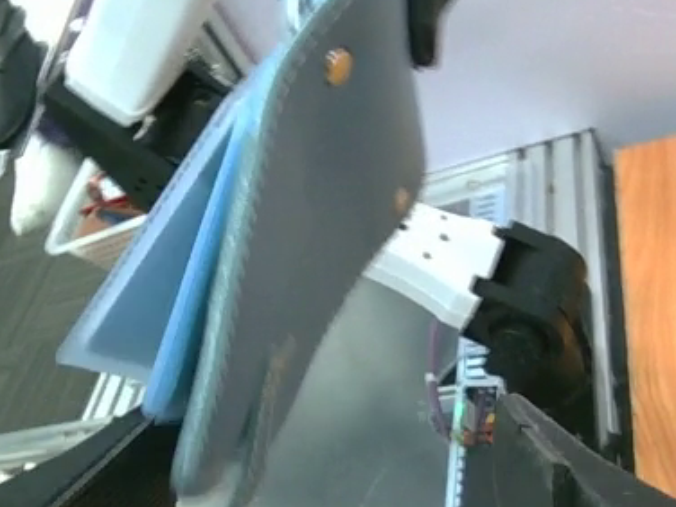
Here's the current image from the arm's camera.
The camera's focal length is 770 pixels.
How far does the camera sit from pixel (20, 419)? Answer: I'd estimate 245.5 cm.
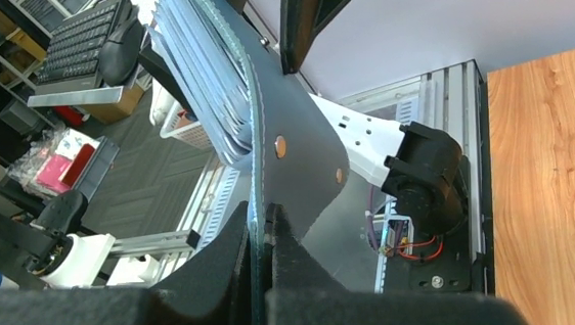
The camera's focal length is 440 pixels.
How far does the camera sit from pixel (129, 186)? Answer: I'd estimate 308.4 cm.
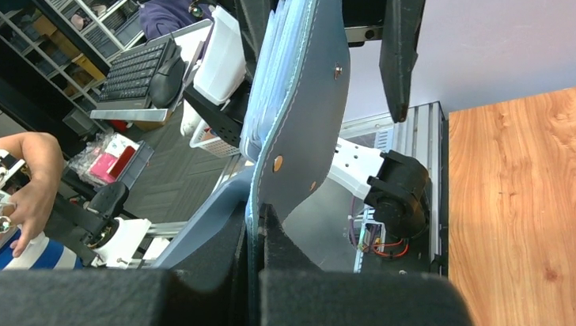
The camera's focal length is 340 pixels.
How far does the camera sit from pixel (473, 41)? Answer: I'd estimate 62.6 cm.
